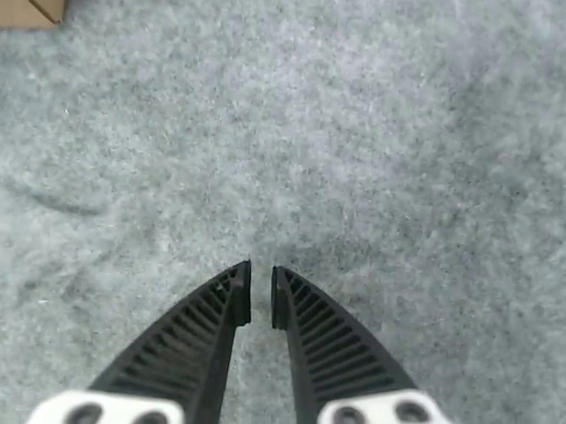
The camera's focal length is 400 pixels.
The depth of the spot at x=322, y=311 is 10.9 centimetres.
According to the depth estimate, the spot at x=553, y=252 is 15.6 centimetres from the camera.
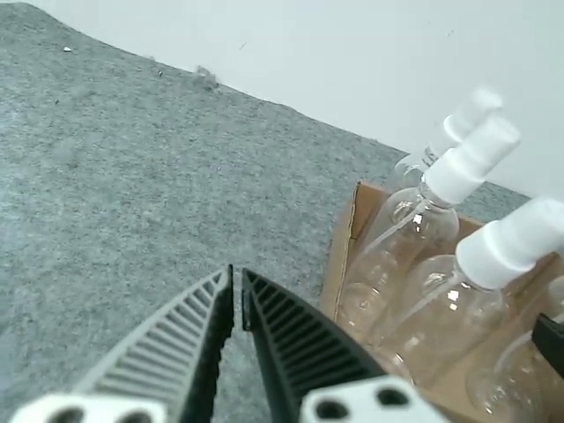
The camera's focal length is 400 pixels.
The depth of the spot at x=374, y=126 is 51.5 centimetres.
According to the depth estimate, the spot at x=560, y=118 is 45.0 centimetres from the camera.
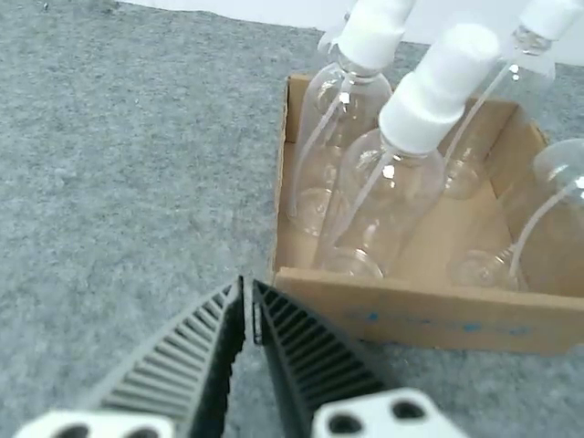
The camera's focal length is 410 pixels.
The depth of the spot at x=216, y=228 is 22.2 centimetres.
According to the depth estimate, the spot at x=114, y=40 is 32.4 centimetres from the camera.
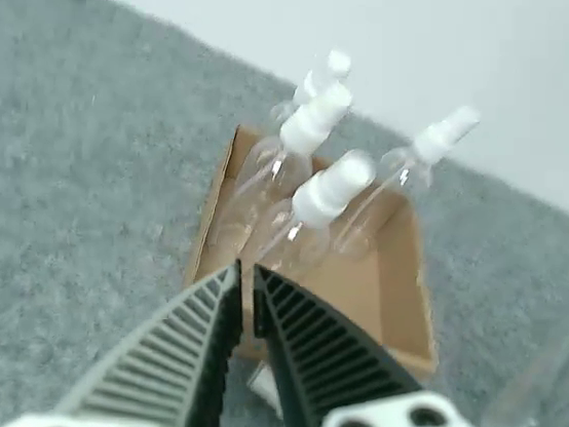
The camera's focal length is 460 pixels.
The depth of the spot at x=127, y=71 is 47.2 centimetres.
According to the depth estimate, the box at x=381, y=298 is 41.2 centimetres from the camera.
